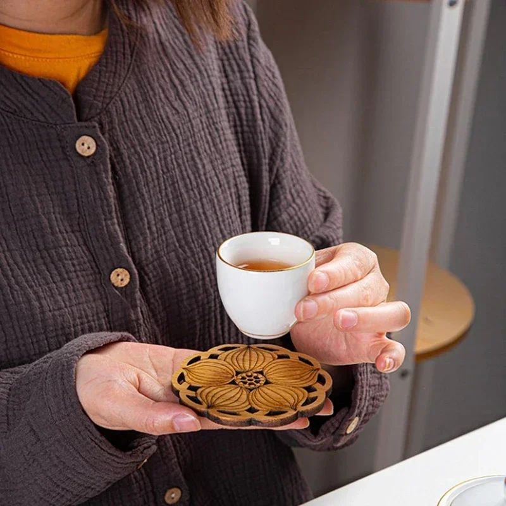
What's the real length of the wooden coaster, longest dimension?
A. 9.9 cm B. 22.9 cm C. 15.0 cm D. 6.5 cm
A

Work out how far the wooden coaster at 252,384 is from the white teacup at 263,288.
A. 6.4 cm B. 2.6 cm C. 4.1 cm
A

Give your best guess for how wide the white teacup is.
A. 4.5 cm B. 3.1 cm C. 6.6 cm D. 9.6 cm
C

